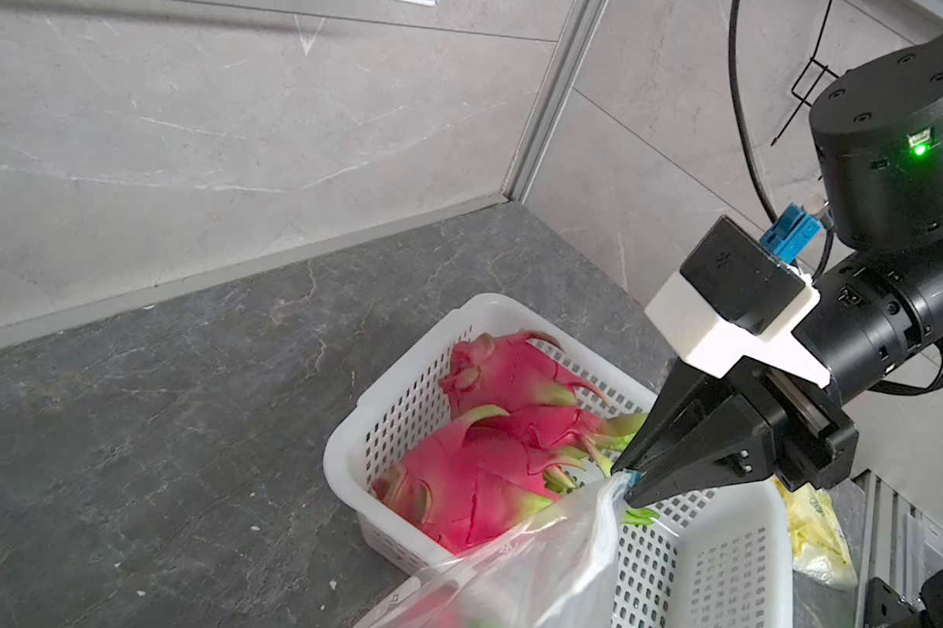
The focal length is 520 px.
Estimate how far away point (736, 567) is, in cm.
47.0
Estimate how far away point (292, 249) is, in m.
0.615
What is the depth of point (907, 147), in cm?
20.1
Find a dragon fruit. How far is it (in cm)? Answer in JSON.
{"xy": [505, 374], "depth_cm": 42.2}
